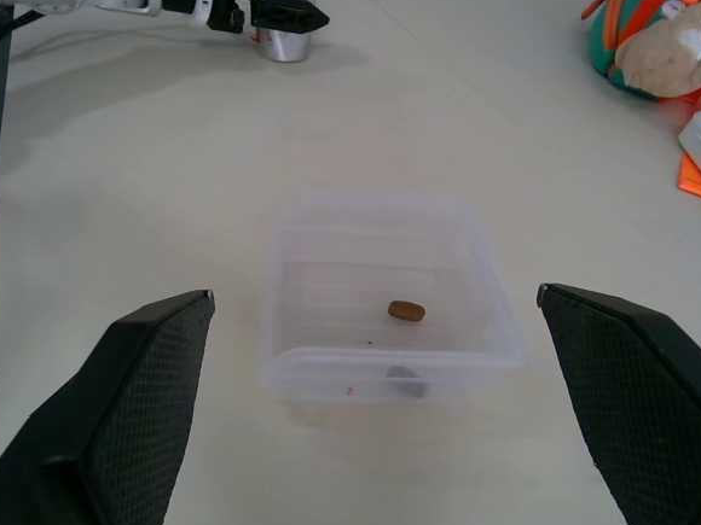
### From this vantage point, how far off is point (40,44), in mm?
404

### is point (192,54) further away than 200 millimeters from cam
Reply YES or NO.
YES.

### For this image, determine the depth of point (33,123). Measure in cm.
33

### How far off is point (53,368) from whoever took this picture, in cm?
21

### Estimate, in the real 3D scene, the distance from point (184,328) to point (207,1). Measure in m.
0.37

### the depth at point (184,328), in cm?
8

